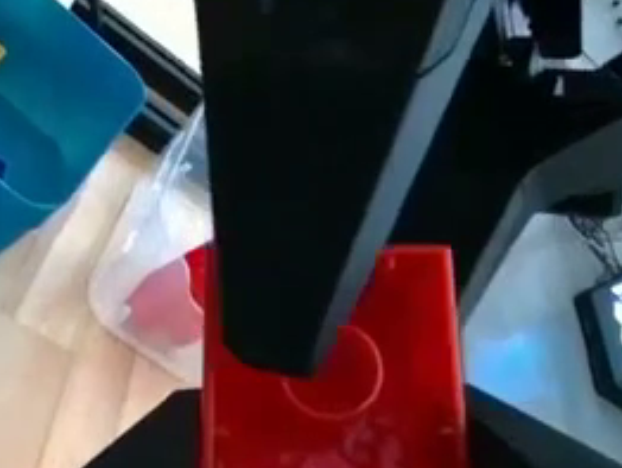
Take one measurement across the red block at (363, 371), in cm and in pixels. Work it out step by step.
True size ≈ 3.1 cm
Edge pixels: (205, 378), (459, 367)
Size in the image = √((459 − 205)² + (378 − 367)²) = 254 px
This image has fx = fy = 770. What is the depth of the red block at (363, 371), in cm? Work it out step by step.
Distance = focal length × true size ÷ size in the image = 770 × 3.1 ÷ 254 = 9.4 cm
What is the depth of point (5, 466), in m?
0.336
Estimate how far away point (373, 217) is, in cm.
8.6
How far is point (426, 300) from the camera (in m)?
0.098
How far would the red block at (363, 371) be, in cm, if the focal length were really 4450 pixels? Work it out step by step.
Distance = focal length × true size ÷ size in the image = 4450 × 3.1 ÷ 254 = 54.3 cm
